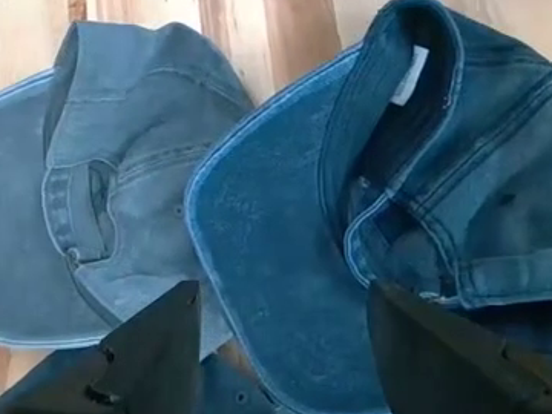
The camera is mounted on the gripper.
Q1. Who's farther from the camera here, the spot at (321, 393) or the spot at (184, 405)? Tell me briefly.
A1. The spot at (321, 393) is the more distant one.

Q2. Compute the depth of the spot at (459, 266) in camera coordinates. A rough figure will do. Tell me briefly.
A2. The spot at (459, 266) sits about 10 inches away.

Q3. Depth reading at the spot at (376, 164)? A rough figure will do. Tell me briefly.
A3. Roughly 10 inches.

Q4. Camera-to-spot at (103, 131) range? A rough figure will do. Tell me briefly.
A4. Depth: 12 inches.

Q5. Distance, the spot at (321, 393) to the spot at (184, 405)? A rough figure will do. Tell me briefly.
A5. approx 7 inches

